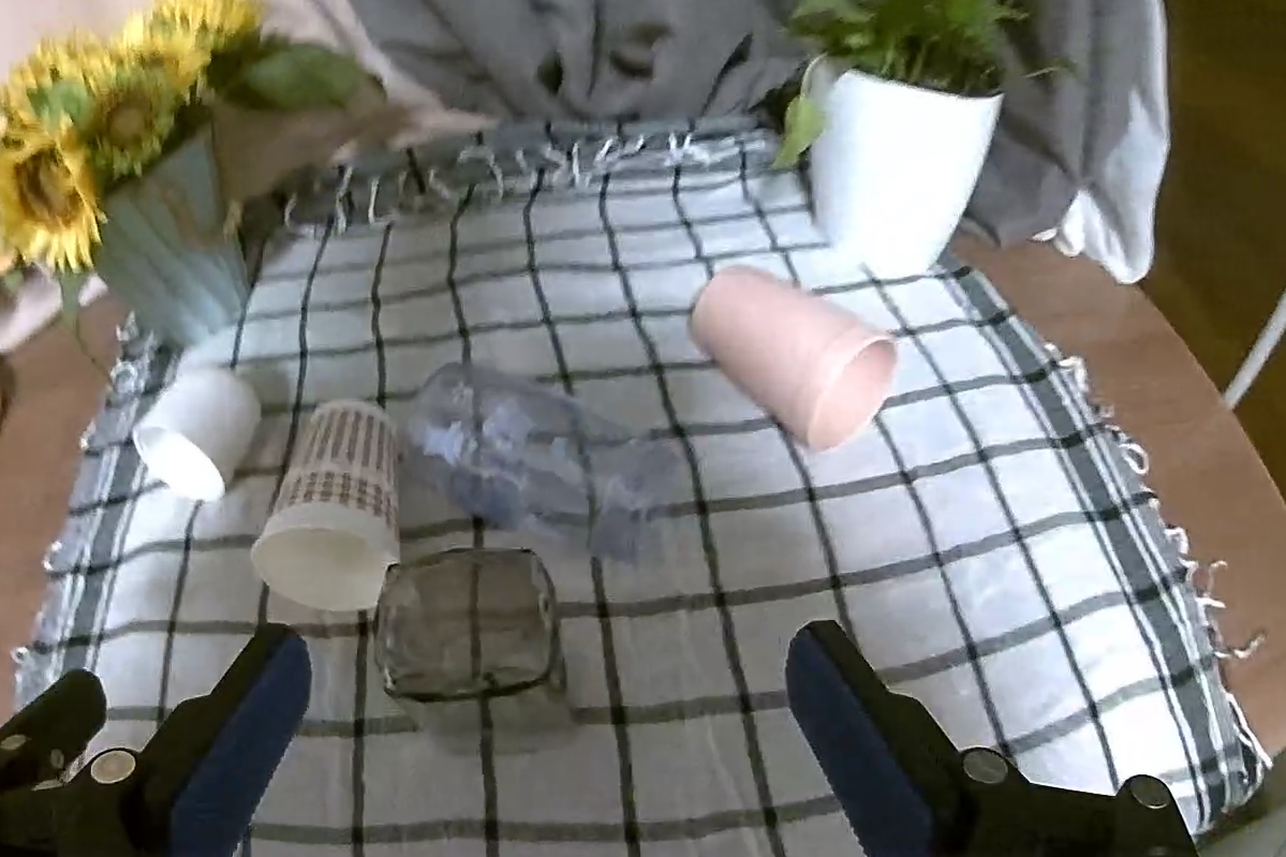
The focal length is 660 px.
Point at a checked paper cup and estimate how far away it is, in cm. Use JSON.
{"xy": [331, 507], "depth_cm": 28.6}
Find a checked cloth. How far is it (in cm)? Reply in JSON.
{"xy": [753, 784], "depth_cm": 24.8}
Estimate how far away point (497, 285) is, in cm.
47.6
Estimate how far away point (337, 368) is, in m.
0.446
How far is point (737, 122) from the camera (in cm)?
52.6
